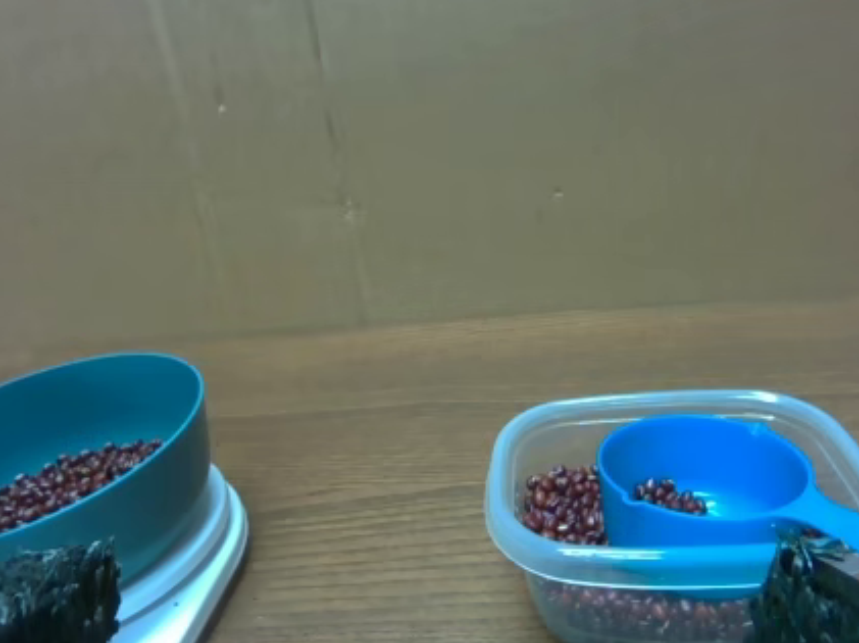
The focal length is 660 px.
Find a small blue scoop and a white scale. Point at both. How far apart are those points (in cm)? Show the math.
Small blue scoop: pixel (727, 460), depth ≈ 31.8 cm
White scale: pixel (174, 595), depth ≈ 32.4 cm
Gap in the image plane ≈ 27.7 cm
Depth gap = 32.4 − 31.8 = 0.6 cm
Straight-line distance = √(gap in the image plane² + depth gap²) = √(27.7² + 0.6²) = 27.7 cm
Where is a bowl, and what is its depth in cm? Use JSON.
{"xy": [115, 399], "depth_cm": 40.2}
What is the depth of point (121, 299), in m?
0.680
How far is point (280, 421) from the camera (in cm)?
50.8
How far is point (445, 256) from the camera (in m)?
0.619
